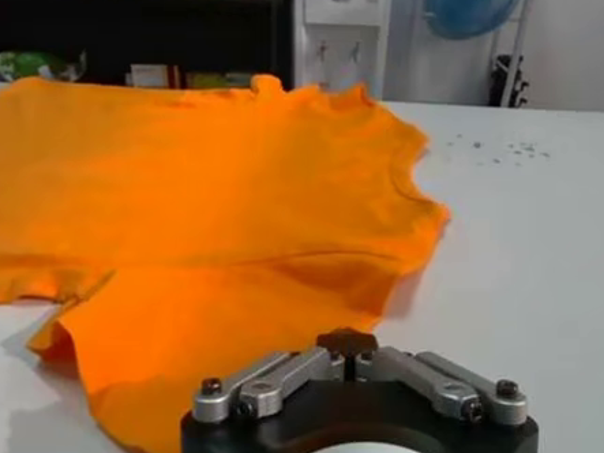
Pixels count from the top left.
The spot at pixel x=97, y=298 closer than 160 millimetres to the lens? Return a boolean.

False

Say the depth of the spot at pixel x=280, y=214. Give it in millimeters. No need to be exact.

Somewhere near 350 millimetres.

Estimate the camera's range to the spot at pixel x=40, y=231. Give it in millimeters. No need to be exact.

Around 323 millimetres.

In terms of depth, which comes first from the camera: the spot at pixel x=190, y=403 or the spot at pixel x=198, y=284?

the spot at pixel x=190, y=403

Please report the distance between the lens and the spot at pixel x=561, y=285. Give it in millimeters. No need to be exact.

Maybe 282 millimetres.

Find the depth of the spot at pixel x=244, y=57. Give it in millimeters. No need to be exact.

Somewhere near 1787 millimetres.

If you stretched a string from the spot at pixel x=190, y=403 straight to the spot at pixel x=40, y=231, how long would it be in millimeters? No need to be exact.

Around 194 millimetres.

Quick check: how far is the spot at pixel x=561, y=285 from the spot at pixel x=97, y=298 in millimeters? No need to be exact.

Close to 280 millimetres.

